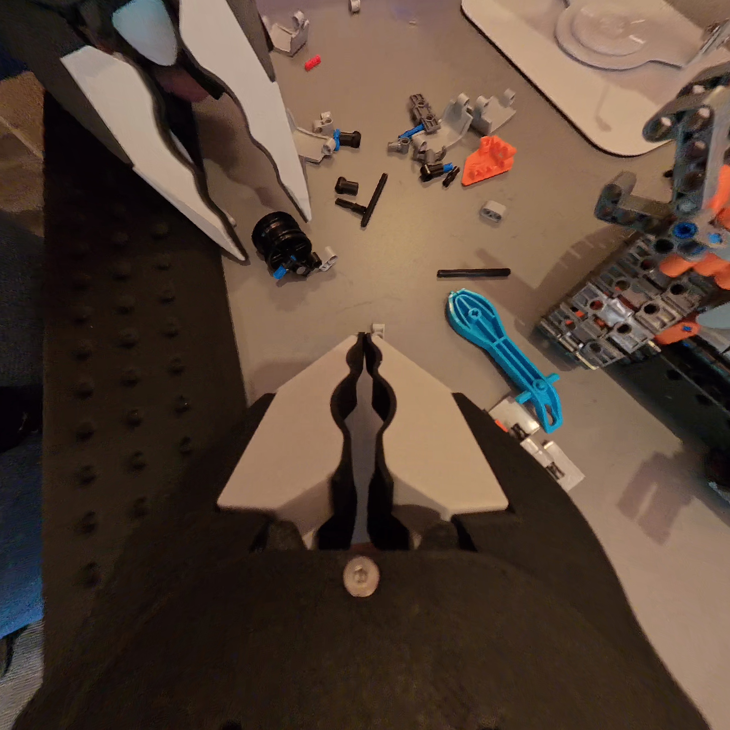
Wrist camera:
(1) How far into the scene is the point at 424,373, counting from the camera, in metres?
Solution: 0.104 metres
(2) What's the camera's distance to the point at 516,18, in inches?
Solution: 10.7 inches
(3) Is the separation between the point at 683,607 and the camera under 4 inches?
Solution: no
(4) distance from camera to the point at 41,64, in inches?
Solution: 5.0 inches
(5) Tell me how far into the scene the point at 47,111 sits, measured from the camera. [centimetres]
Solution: 21.2 centimetres
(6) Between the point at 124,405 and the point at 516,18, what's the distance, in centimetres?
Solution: 43.1 centimetres
